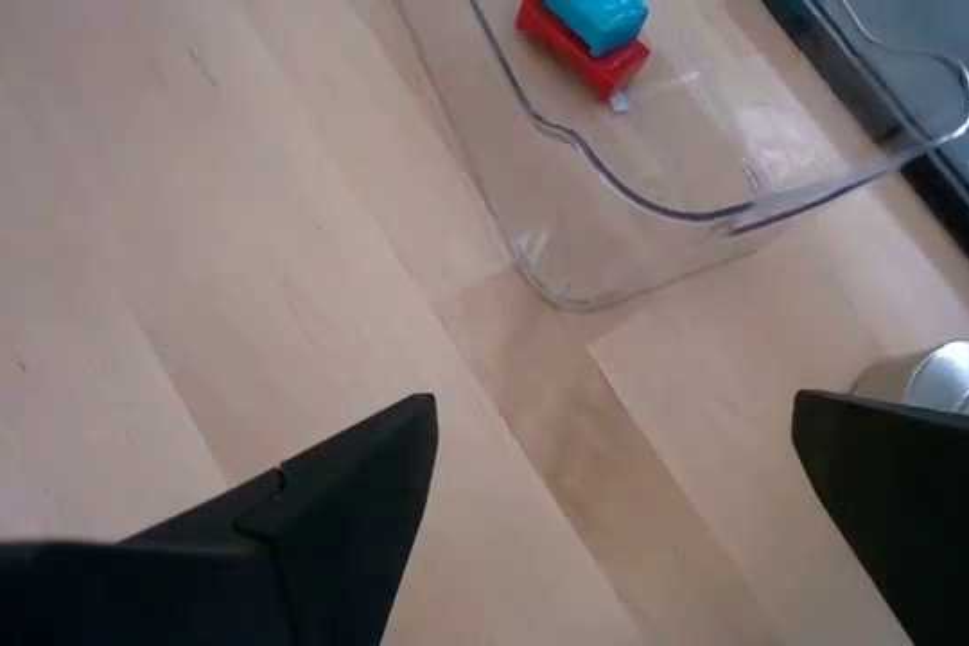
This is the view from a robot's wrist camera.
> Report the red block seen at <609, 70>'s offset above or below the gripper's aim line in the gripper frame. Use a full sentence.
In the gripper's frame, the vertical correction needed to align with the red block seen at <609, 70> is 7.0 cm up.
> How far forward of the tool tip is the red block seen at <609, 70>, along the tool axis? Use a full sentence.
In the gripper's forward direction, the gap from the tips to the red block seen at <609, 70> measures 21.5 cm.
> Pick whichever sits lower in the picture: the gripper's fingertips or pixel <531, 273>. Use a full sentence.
In the picture, the gripper's fingertips appear lower than pixel <531, 273>.
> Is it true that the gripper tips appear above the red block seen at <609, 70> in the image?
No.
